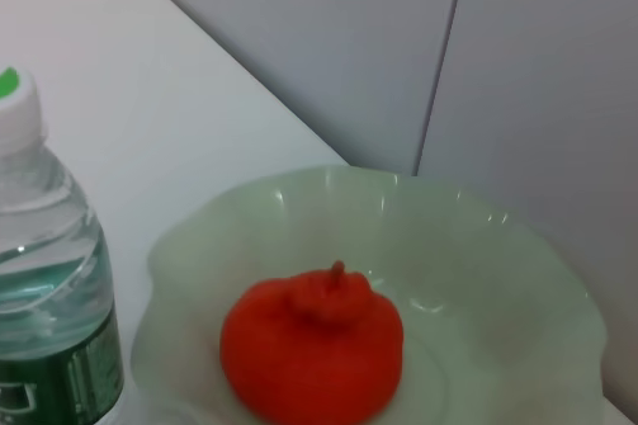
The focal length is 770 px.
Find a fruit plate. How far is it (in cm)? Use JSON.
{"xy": [495, 411], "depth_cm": 37.7}
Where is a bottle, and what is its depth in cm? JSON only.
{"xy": [24, 281], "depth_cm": 25.7}
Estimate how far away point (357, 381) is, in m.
0.336
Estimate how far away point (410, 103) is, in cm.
46.5
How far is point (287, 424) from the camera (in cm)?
33.3
